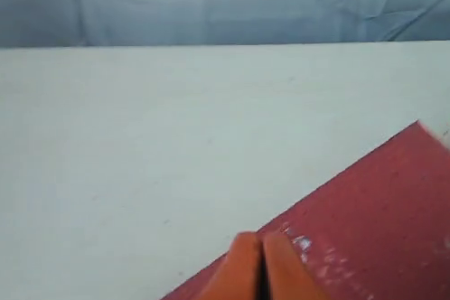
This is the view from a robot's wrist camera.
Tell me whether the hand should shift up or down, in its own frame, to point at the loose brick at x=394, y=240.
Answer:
Shift down.
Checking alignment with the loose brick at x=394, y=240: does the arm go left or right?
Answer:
For the loose brick at x=394, y=240, it's right.
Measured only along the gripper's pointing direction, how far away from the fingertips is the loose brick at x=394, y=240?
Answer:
Approximately 11.2 centimetres.
